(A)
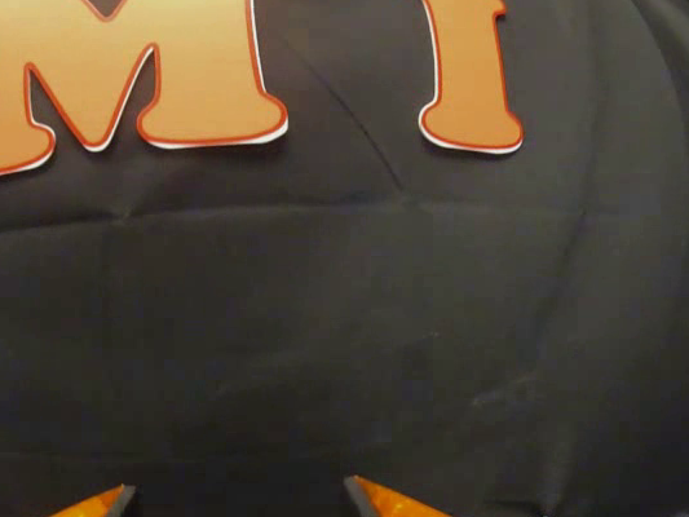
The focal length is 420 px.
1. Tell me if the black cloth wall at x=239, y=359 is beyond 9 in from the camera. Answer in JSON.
{"result": true}
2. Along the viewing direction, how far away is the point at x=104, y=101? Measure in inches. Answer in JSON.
{"result_in": 14.8}
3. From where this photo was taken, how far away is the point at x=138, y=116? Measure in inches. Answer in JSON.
{"result_in": 15.5}
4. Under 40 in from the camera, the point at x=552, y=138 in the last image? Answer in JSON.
{"result": true}
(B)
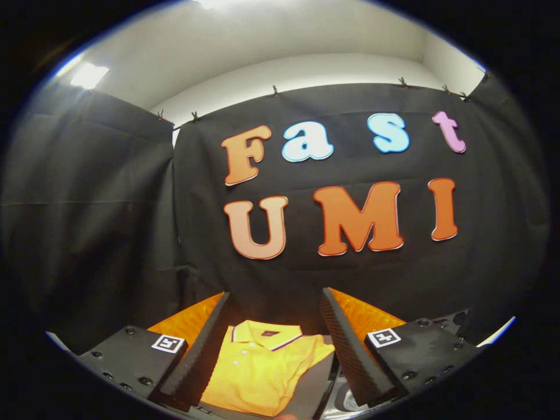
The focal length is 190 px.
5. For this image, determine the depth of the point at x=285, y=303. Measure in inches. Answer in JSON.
{"result_in": 32.0}
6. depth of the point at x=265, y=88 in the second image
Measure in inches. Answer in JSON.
{"result_in": 41.4}
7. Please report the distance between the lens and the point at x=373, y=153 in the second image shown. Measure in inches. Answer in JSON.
{"result_in": 29.8}
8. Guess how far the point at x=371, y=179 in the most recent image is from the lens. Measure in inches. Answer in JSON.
{"result_in": 29.5}
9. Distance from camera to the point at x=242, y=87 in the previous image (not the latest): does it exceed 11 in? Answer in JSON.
{"result": true}
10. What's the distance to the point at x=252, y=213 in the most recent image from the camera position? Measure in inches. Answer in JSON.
{"result_in": 34.3}
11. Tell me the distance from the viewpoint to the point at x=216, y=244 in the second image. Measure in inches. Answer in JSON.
{"result_in": 36.3}
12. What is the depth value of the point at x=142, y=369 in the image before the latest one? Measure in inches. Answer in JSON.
{"result_in": 18.0}
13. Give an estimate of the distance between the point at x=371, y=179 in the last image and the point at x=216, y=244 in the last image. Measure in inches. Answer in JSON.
{"result_in": 32.7}
